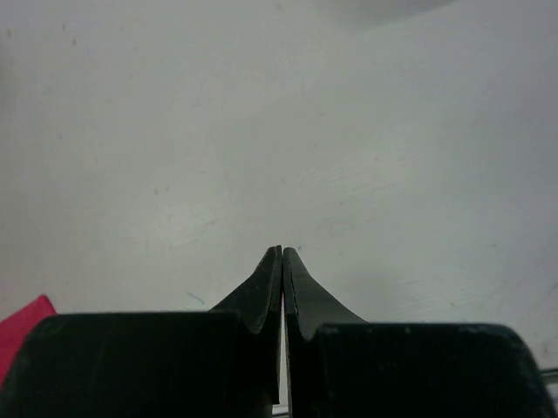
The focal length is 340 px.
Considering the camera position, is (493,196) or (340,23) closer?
(493,196)

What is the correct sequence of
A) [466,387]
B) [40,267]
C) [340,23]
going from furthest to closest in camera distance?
1. [40,267]
2. [340,23]
3. [466,387]

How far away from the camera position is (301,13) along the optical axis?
1.251 feet

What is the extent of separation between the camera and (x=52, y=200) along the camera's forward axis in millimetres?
442

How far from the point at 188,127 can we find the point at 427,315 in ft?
1.101

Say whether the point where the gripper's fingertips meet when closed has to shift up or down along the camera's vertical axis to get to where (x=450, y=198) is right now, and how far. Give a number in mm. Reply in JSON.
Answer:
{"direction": "up", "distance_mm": 34}

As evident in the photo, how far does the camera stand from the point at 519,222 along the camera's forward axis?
33.0 centimetres

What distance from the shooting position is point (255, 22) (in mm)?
392

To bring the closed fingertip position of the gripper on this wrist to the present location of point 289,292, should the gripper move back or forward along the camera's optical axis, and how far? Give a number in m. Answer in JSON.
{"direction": "back", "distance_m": 0.054}

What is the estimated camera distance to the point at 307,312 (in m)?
0.079

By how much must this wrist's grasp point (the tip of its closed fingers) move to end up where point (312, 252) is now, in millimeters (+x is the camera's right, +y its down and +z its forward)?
(30, 23, 221)

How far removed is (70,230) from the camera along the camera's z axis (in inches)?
17.13

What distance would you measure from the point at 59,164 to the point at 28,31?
19.1 cm

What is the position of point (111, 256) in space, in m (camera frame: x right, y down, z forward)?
(-0.216, 0.052, 0.421)

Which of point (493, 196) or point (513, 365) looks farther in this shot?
point (493, 196)

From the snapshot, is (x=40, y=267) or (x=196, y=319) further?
(x=40, y=267)

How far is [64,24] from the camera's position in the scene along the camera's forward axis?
1.468 ft

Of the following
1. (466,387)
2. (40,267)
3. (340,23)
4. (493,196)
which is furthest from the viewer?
(40,267)

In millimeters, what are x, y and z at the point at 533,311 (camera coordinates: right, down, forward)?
(237, 93, 325)

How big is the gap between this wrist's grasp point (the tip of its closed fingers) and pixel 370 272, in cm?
23.1

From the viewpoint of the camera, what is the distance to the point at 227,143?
39.4cm

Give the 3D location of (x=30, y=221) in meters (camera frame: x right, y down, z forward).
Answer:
(-0.337, 0.009, 0.448)

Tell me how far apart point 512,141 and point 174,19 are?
403 millimetres

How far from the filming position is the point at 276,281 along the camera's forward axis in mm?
103

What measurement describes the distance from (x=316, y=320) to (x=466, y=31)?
386 millimetres

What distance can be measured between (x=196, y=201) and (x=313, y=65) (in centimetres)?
20.2

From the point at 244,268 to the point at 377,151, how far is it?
193 mm
